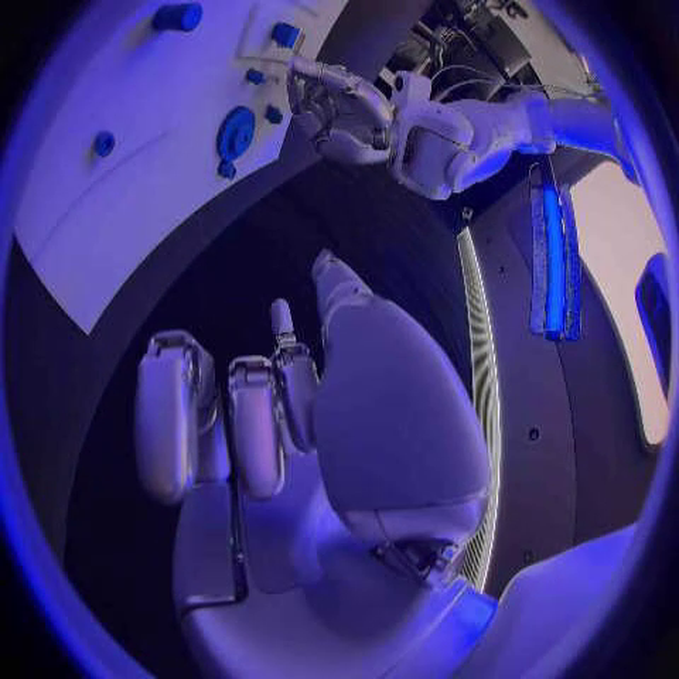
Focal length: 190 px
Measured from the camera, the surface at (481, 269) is 1552 mm away.
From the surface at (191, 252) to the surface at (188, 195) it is 102 mm.
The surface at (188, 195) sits 169 mm from the camera.
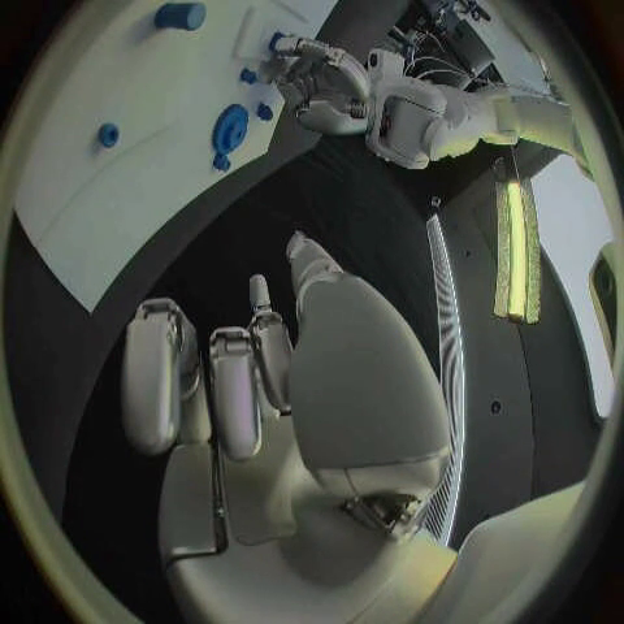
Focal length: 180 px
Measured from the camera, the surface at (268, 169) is 411 mm away.
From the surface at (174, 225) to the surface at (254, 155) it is 188 mm.
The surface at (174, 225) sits 209 mm from the camera.
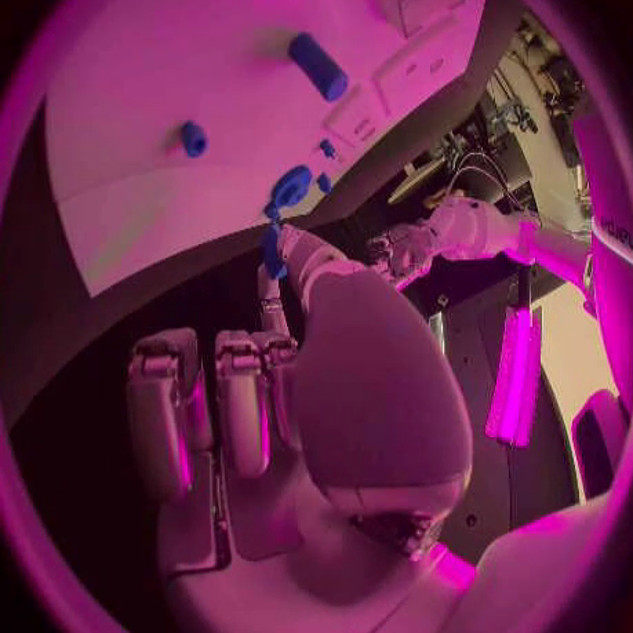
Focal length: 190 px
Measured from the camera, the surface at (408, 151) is 394 mm away.
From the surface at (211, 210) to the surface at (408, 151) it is 509 mm.
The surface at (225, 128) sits 92 mm from the camera.
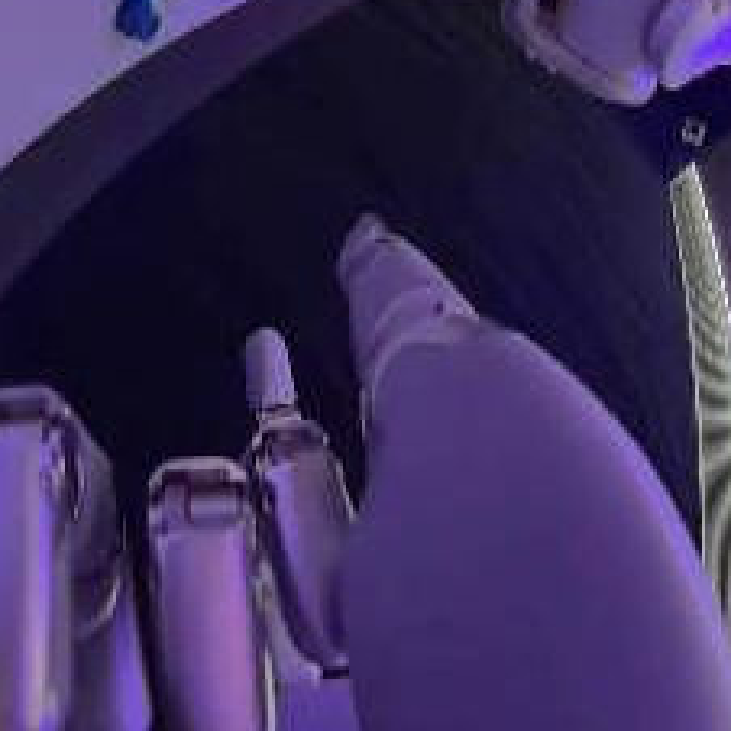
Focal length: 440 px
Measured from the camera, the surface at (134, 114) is 293 mm away.
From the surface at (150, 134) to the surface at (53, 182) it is 113 mm.
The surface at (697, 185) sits 1898 mm from the camera.
